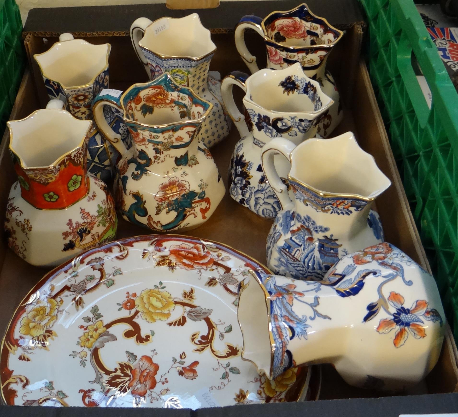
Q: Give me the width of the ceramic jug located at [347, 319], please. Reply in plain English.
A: The ceramic jug located at [347, 319] measures 9.9cm across.
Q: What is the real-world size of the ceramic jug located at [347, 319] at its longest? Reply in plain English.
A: The object referred to as the ceramic jug located at [347, 319] is roughly 15.8cm long.
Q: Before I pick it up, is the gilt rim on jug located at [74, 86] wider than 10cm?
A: No
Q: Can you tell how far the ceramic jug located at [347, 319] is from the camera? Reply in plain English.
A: By my estimate, the ceramic jug located at [347, 319] is 58.4cm from the camera.
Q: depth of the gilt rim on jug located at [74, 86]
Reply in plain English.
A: By my estimate, the gilt rim on jug located at [74, 86] is 71.4cm from the camera.
